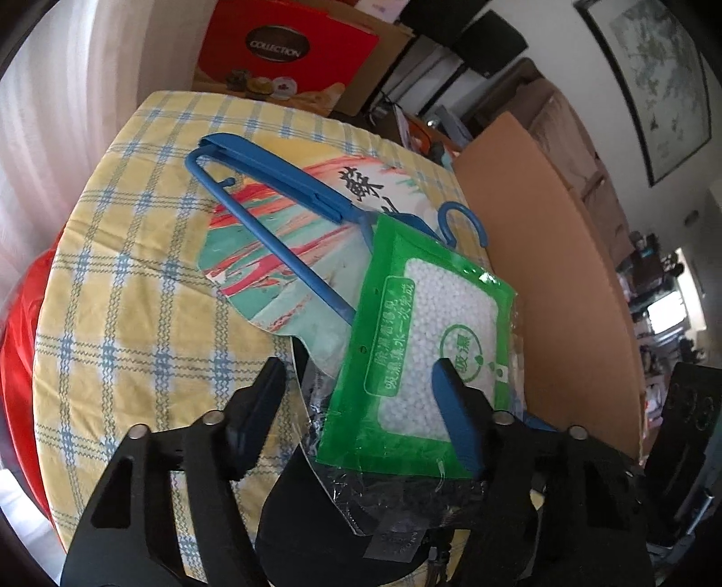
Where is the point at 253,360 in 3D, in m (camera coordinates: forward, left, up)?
(0.123, 0.050, -0.032)

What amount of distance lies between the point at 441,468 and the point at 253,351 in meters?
0.11

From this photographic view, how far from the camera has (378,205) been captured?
0.670 feet

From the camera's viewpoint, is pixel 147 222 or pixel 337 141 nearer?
pixel 147 222

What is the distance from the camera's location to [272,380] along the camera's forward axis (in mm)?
95

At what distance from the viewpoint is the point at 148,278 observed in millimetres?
110

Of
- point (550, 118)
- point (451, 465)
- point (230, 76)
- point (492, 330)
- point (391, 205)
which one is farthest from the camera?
point (550, 118)

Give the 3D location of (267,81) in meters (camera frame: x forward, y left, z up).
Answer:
(0.389, 0.169, 0.390)

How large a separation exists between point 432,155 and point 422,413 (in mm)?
700

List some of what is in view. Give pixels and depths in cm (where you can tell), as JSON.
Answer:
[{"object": "blue hanger", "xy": [271, 176]}, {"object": "colourful striped fan", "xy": [257, 282], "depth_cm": 13.7}, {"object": "red gift box", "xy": [280, 50]}, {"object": "tall cardboard box", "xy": [542, 271], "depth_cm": 21.9}, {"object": "yellow-and-blue checked table", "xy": [136, 316], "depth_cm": 10.1}]

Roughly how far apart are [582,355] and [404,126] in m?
0.62

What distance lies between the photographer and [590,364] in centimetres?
16.6

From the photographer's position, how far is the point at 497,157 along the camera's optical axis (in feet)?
0.86

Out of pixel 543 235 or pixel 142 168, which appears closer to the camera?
pixel 142 168

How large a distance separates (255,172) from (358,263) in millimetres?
91

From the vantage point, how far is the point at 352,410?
0.11 meters

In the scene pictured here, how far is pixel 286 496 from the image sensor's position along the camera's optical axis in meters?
0.10

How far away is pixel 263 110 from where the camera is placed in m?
0.20
